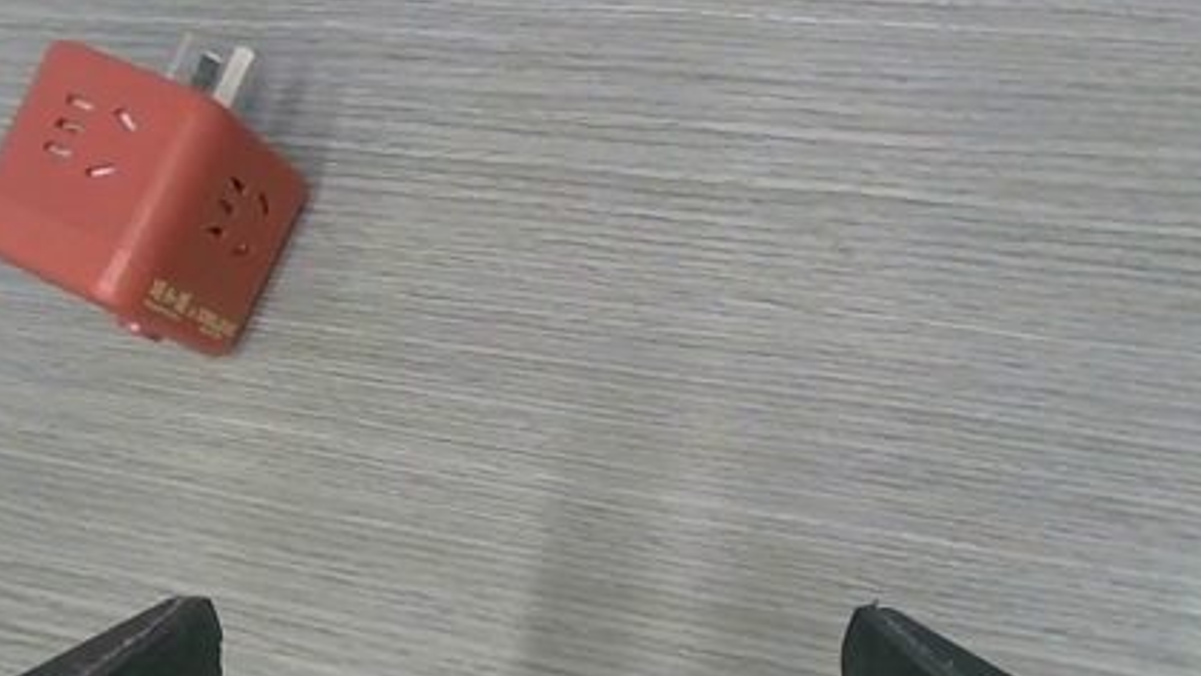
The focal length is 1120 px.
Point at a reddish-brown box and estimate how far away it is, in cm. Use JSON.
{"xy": [132, 195], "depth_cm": 26.5}
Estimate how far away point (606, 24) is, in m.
0.30
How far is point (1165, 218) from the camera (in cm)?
26.3
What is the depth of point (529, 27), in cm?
30.9
